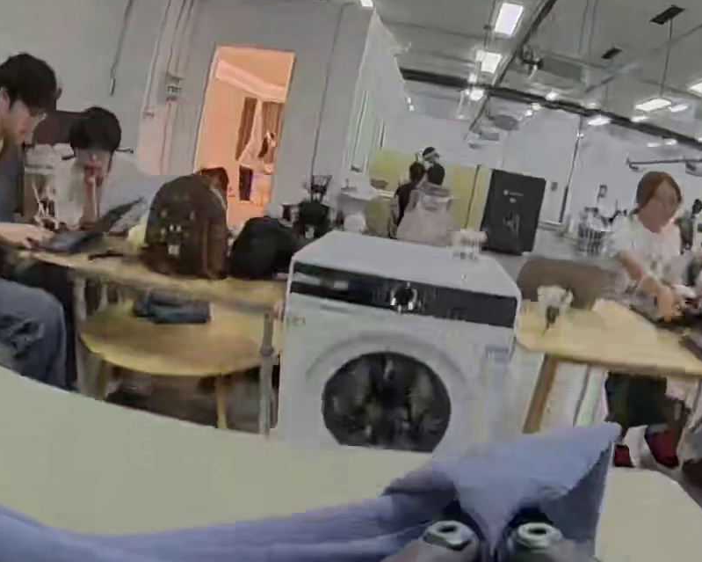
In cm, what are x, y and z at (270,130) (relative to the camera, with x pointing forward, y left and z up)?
(609.3, 106.3, 184.2)

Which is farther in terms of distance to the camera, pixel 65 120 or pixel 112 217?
pixel 65 120

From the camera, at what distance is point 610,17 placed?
6736mm

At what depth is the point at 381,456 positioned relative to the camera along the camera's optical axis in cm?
91.8

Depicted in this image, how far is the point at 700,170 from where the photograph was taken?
19.332 feet

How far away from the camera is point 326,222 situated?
2.49m

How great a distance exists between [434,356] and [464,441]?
0.27m

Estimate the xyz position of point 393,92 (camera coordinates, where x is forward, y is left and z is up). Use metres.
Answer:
(7.357, -0.549, 2.883)

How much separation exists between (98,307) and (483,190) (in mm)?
6410

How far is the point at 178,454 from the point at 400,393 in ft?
2.17

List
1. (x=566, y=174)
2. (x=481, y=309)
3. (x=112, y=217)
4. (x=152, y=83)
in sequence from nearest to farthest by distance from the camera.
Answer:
(x=481, y=309) → (x=112, y=217) → (x=152, y=83) → (x=566, y=174)

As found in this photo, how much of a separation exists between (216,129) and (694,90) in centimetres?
697.9

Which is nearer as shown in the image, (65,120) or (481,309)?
(481,309)

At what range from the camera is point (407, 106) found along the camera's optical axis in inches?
296.25

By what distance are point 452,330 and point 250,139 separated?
551.8cm

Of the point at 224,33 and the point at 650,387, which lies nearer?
the point at 650,387

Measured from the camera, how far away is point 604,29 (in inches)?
270.90

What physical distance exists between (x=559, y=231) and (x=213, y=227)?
696.2cm

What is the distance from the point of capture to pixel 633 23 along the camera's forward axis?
667.8 cm

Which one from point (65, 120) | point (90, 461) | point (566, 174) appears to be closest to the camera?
point (90, 461)

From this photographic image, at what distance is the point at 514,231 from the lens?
23.834ft

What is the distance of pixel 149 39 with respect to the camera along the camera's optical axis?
5304mm

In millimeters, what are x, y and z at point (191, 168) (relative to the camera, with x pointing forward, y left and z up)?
(6209, 2091, 1401)
